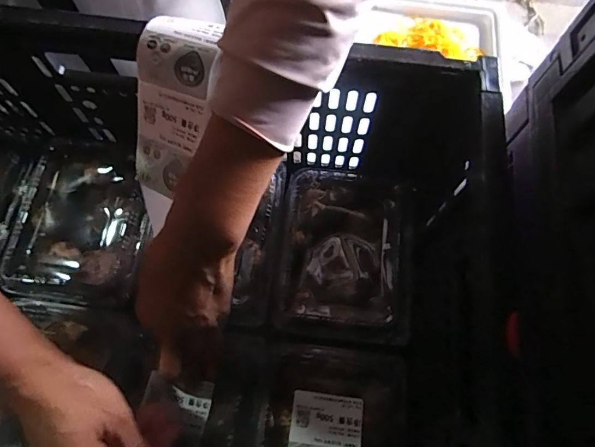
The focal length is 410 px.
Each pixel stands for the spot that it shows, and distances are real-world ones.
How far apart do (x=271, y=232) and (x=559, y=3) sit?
1.584 meters

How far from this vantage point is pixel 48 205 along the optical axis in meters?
0.428

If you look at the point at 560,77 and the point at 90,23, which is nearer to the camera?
the point at 560,77

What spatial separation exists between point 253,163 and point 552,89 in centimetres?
19.8

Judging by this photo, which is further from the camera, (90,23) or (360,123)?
(360,123)

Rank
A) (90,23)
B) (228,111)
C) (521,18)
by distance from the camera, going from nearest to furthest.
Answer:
(228,111)
(90,23)
(521,18)

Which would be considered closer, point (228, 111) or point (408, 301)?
point (228, 111)

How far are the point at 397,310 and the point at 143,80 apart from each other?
0.297m

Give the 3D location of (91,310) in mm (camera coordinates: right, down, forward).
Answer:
(-203, 86, 405)

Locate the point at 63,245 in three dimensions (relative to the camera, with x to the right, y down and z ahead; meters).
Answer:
(-0.234, 0.022, 0.411)

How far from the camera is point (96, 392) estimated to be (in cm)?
27.6

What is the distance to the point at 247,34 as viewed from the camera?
0.733 ft

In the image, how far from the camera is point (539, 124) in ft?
0.895

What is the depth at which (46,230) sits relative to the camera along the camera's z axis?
1.375 feet

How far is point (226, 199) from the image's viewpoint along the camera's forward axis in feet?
0.858

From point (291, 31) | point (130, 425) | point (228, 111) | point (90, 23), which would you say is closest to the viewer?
point (291, 31)

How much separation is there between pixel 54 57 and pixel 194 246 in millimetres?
214

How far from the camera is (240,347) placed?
1.230 feet

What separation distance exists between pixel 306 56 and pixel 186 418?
30.6 centimetres

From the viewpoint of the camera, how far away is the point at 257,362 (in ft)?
1.227

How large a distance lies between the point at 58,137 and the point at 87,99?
87mm

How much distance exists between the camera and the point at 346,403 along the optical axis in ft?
1.154

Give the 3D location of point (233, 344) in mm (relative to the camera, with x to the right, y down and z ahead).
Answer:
(-58, 110, 375)
